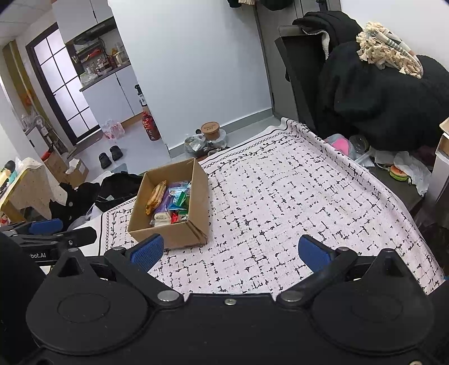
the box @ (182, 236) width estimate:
18.6 cm
